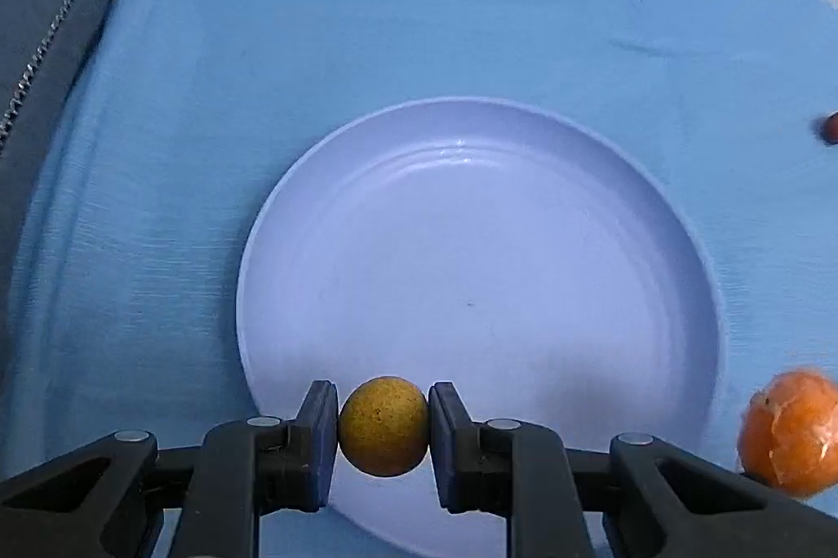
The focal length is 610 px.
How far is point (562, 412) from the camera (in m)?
0.23
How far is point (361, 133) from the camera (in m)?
0.26
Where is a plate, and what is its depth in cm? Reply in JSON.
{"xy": [487, 246], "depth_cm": 25.8}
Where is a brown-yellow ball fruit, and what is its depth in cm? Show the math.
Location: (383, 431)
Opposite edges: (383, 377), (383, 476)
Apparent size = 476 − 377 = 99 px
Real size ≈ 2.2 cm
Distance from the camera = focal length × real size ÷ apparent size = 610 × 2.2 ÷ 99 = 13.6 cm
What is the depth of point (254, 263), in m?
0.23
